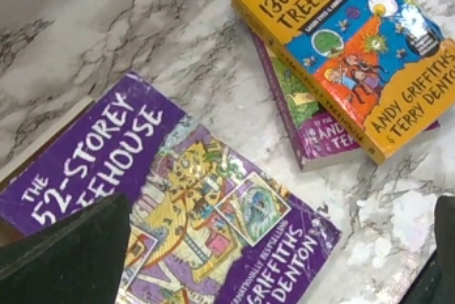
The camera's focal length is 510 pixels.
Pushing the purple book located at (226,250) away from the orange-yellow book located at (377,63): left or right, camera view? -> left
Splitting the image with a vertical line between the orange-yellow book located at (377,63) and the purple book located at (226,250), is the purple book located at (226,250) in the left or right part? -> left
